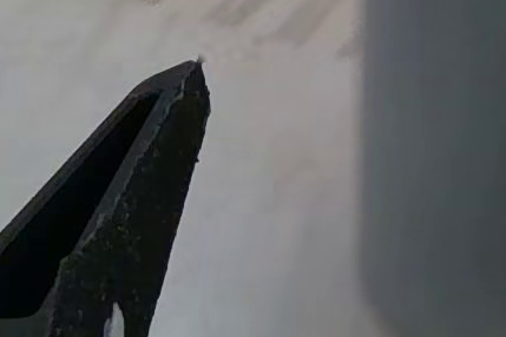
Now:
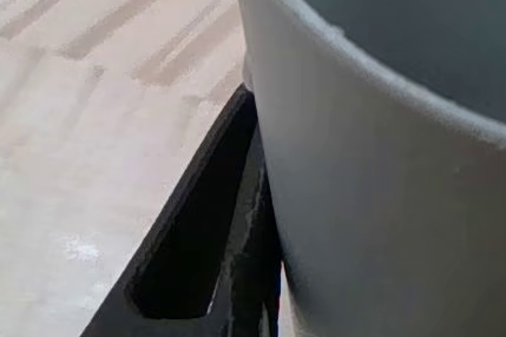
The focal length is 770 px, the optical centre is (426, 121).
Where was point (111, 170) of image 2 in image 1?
hidden
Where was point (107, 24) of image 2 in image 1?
out of view
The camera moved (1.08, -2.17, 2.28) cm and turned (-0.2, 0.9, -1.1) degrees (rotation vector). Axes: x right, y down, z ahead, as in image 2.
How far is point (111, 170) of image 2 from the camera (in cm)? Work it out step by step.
In image 1: hidden, so can't triangulate
Depth ≈ 19.2 cm
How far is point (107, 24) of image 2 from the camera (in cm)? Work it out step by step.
In image 1: out of view, so can't triangulate
Depth ≈ 22.9 cm
